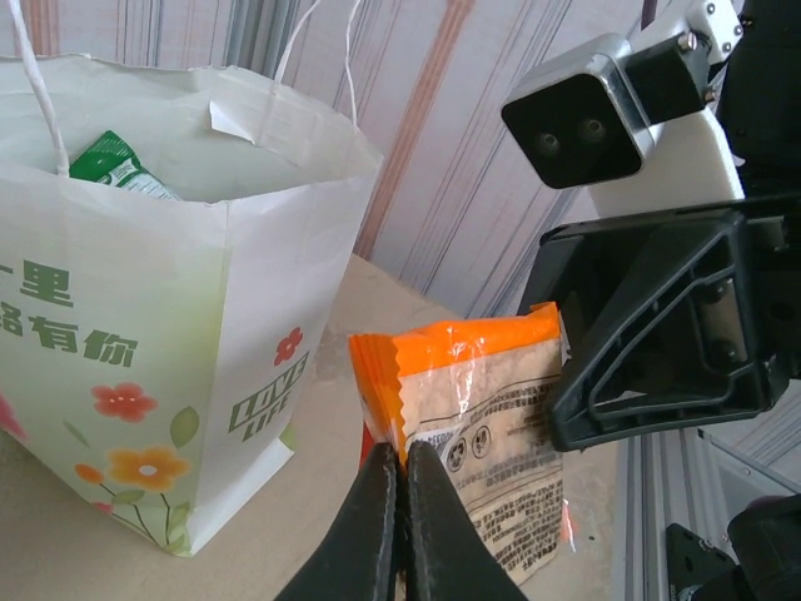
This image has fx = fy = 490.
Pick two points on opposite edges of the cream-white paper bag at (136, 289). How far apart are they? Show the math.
Physical size ≈ 27.4 cm
Edges: (75, 491), (203, 69)
Size in the image = √((203 - 75)² + (491 - 69)²) = 441 px
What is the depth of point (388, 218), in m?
0.733
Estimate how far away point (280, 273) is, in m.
0.248
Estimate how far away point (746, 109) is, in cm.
16.8
